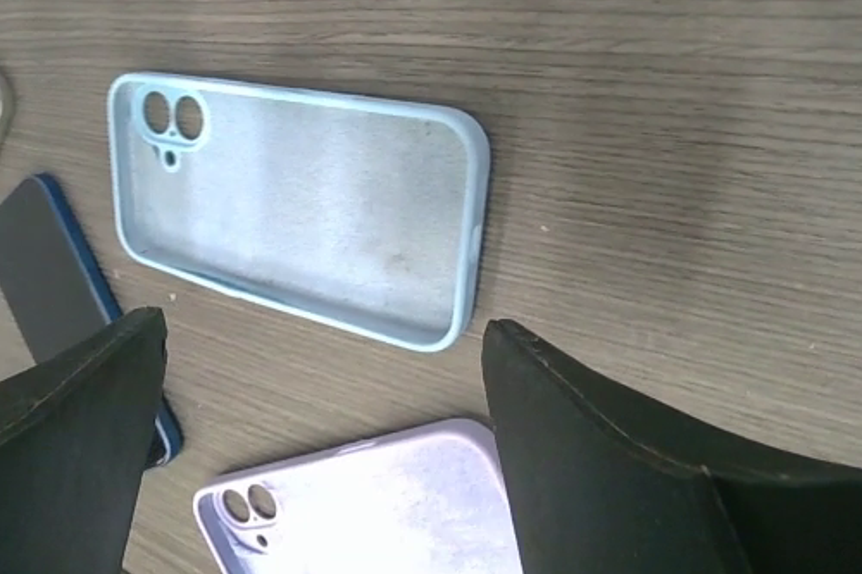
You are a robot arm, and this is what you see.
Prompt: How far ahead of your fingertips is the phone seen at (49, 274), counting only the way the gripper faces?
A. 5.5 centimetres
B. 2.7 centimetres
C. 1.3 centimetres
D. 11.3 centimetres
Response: D

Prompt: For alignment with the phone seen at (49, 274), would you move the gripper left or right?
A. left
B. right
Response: A

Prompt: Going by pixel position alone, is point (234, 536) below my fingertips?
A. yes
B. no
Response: A

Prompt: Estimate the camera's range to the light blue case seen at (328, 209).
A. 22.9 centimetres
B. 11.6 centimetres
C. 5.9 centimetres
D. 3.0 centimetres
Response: A

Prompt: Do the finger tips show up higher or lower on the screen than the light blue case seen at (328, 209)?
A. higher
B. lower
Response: B

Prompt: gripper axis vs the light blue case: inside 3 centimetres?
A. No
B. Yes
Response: A

